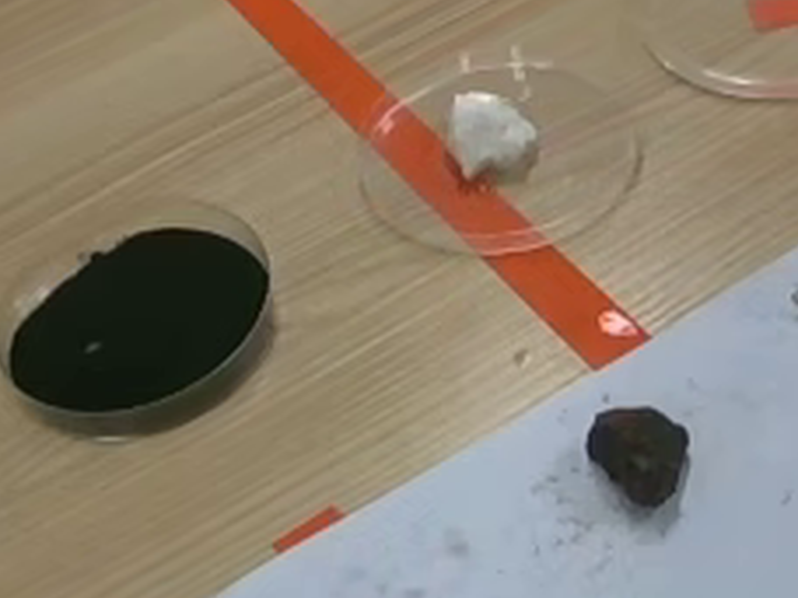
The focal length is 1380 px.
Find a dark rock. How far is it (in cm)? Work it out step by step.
Location: (635, 442)
Opposite edges: (590, 430), (681, 475)
Size in the image = sqrt((681 - 590)^2 + (475 - 430)^2) = 102 px
Actual size: about 2.5 cm
Depth = focal length * actual size / size in the image = 1380 * 2.5 / 102 = 33.8 cm
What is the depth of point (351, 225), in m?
0.445
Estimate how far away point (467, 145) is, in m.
0.444
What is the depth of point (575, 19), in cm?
49.8
